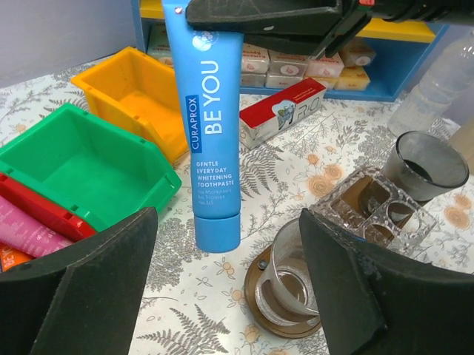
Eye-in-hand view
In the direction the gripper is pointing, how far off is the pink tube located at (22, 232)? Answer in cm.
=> Approximately 6.6 centimetres
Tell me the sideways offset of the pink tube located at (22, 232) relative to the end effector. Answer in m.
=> 0.216 metres left
